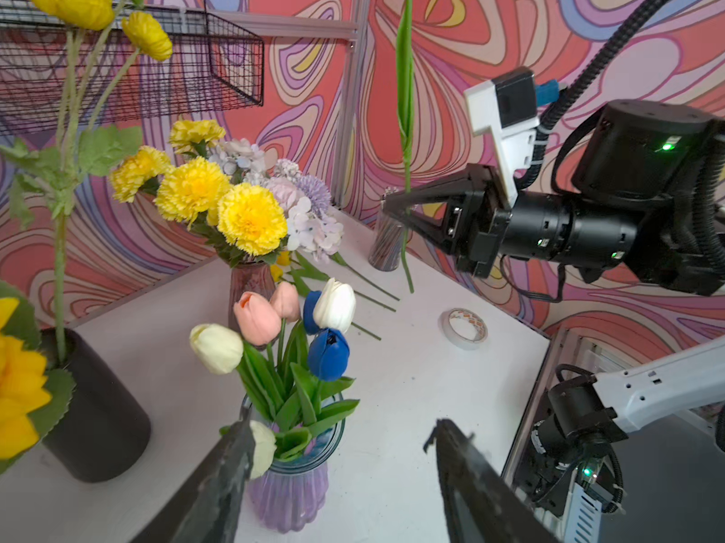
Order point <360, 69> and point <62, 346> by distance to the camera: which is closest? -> point <62, 346>
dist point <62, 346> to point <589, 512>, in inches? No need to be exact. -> ~29in
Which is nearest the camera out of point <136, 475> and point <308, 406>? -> point <308, 406>
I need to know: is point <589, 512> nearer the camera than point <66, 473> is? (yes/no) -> no
